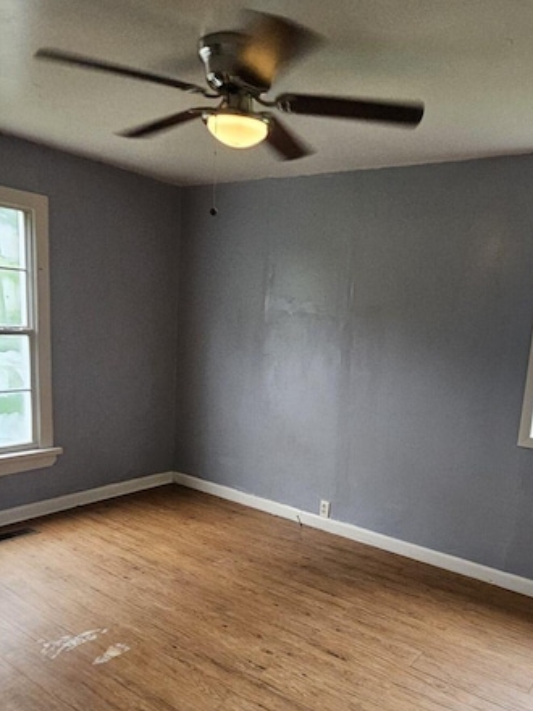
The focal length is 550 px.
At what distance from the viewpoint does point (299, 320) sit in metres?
4.10

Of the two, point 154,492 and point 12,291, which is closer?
point 12,291

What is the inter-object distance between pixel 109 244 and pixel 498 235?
2.76m

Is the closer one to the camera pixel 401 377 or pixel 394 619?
pixel 394 619

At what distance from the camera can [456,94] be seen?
2426mm

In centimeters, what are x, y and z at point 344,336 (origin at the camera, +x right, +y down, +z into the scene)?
(56, -9, 383)

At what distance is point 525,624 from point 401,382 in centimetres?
160

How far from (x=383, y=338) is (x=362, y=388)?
37 cm

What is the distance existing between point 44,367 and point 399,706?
3.15 m

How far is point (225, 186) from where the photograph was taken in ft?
14.9

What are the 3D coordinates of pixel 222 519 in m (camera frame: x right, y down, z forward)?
(-0.32, 1.28, 4.08)

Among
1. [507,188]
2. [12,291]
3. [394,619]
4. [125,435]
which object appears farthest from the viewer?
[125,435]

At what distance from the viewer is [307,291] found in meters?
4.04

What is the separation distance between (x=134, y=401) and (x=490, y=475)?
2.86 metres

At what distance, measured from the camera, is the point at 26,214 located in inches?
153

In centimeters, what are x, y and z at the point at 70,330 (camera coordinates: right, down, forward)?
(-139, -13, 416)

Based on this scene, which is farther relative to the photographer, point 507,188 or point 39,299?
point 39,299

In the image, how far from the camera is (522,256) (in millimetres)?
3086

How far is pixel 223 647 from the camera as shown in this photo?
240 centimetres

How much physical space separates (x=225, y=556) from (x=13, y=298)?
87.0 inches

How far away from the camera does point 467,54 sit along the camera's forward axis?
2.08 meters

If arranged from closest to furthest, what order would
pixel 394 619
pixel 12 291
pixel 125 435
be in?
pixel 394 619 < pixel 12 291 < pixel 125 435

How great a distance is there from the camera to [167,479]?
4944 millimetres
